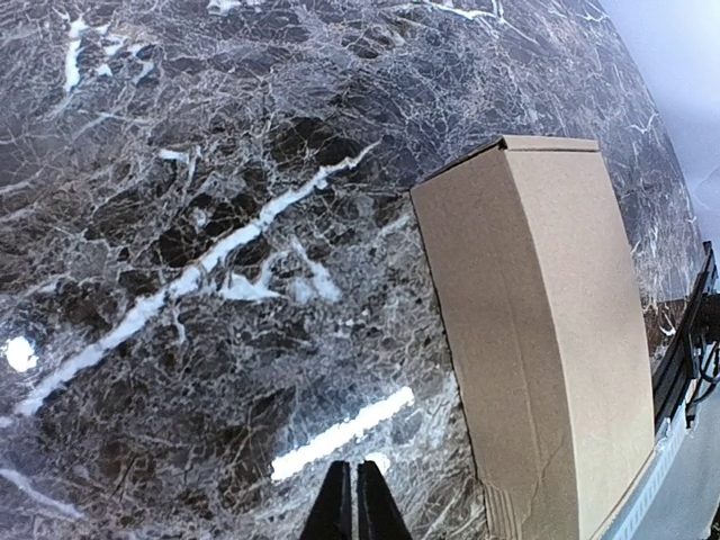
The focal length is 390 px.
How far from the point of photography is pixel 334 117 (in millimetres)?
156

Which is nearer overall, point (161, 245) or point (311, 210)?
point (161, 245)

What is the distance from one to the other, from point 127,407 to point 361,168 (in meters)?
0.127

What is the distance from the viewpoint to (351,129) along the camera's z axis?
0.158 m

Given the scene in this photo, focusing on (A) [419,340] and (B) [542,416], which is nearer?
(B) [542,416]

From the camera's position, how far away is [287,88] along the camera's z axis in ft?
0.487

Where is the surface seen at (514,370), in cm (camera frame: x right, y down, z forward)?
(6.3, 3.8, 13.6)

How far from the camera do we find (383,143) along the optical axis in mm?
165

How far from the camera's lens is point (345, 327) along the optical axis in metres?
0.143

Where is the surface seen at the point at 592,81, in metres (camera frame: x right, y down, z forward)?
(0.241, -0.189, 0.300)

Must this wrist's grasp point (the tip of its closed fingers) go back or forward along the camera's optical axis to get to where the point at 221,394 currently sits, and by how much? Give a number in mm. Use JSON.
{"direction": "forward", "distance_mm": 27}

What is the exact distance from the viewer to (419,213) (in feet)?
0.535

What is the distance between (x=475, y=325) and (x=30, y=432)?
0.551 ft

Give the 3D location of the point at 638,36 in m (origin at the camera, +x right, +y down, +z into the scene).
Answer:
(0.460, -0.375, 0.415)

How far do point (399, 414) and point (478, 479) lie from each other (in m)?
0.061

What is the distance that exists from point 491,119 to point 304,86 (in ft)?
0.377

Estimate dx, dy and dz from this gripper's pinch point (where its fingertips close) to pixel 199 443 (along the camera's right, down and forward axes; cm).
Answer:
(-5.2, 0.3, 2.1)

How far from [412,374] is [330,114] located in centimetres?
11.4

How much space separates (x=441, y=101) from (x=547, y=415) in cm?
15.9

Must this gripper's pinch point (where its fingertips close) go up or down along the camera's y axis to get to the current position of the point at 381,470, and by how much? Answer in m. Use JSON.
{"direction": "down", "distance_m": 0.025}

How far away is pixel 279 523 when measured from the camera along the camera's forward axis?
11.8 cm

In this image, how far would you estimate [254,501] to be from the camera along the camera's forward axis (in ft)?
0.383

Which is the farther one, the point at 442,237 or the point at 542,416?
the point at 442,237

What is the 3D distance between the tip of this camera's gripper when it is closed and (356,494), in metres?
0.050

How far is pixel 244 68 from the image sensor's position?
5.56 inches
